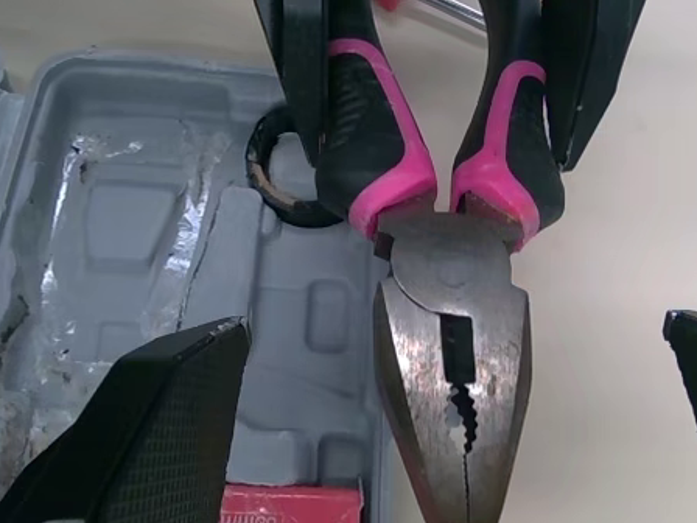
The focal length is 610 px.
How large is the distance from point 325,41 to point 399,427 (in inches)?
2.84

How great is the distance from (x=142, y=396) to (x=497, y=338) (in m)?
0.060

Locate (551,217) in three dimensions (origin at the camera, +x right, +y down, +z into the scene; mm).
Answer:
(41, -9, 121)

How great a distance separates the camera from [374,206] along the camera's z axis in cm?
11.5

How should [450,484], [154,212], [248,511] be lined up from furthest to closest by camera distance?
[154,212] > [248,511] > [450,484]

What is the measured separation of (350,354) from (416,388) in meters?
0.106

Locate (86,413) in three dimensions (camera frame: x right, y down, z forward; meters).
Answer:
(-0.029, 0.017, 0.069)

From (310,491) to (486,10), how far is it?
139mm

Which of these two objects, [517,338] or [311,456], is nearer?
[517,338]

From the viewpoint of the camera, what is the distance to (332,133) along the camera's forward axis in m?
0.123

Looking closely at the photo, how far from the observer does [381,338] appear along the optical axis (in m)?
0.105

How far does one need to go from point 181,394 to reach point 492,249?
0.210ft

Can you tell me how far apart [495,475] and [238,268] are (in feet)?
0.432

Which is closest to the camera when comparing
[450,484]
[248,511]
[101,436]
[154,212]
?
[101,436]

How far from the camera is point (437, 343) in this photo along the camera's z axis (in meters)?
0.103

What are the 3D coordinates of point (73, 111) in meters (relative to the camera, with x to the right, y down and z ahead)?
(-0.094, -0.052, 0.219)

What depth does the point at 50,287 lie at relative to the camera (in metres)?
0.205

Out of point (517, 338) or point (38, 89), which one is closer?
point (517, 338)

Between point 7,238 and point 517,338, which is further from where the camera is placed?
point 7,238

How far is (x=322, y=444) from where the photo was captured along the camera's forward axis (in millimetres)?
191

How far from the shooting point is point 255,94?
21.5 cm

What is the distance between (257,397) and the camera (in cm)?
19.7

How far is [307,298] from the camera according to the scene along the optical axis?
0.692 feet
